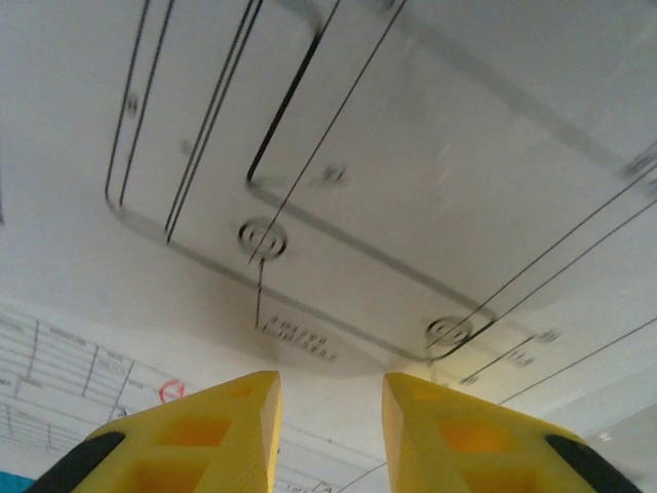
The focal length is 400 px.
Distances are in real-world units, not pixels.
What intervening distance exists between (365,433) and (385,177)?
0.264 feet

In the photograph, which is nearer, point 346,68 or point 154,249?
point 346,68

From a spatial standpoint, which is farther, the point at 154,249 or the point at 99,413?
the point at 99,413

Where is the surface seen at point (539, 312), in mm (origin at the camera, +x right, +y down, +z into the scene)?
(39, 12, 73)

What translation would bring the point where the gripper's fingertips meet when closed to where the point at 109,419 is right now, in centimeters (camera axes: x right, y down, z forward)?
(-7.1, 2.2, 3.5)

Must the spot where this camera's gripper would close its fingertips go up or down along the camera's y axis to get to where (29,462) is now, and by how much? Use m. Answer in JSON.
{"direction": "down", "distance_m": 0.058}

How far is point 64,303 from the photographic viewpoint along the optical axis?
0.092 m

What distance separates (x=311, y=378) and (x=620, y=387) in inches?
2.63

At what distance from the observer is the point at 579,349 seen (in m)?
0.078

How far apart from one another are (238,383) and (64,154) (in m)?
0.053

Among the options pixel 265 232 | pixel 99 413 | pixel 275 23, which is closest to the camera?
pixel 275 23

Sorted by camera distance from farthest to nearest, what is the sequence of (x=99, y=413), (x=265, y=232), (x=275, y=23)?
(x=99, y=413) > (x=265, y=232) > (x=275, y=23)

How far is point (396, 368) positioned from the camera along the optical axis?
0.294 ft

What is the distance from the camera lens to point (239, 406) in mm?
73

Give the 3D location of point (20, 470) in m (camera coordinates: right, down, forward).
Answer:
(-0.137, 0.100, 0.179)

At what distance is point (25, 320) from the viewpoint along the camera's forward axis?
3.91 inches

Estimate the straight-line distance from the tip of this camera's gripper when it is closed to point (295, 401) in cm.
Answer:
1.6

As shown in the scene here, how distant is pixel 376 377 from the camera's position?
0.093m

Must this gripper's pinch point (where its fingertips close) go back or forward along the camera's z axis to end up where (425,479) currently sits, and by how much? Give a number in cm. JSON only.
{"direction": "back", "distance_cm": 3.8}

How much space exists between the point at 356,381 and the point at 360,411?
14 millimetres

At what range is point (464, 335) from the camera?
80 millimetres

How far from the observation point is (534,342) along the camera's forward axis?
79 mm

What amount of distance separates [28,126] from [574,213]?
0.280 ft

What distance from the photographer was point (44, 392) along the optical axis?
0.406 feet

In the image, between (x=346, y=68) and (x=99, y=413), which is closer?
(x=346, y=68)

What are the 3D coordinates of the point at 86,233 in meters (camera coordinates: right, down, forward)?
(-0.046, -0.002, 0.077)

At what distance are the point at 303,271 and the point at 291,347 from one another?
0.079ft
